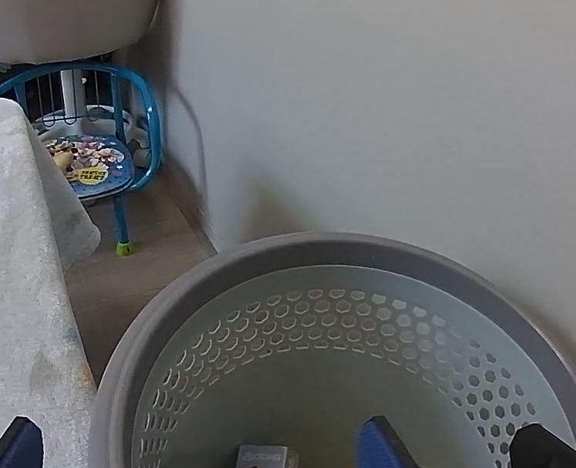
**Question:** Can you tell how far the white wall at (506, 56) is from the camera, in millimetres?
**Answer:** 311 millimetres.

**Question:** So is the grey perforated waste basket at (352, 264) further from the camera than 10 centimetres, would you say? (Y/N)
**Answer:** Y.

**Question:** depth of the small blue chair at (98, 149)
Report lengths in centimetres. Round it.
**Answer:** 91 centimetres.

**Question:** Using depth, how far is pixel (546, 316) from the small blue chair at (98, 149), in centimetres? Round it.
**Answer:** 86 centimetres.

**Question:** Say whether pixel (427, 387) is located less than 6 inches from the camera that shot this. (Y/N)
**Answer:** N.

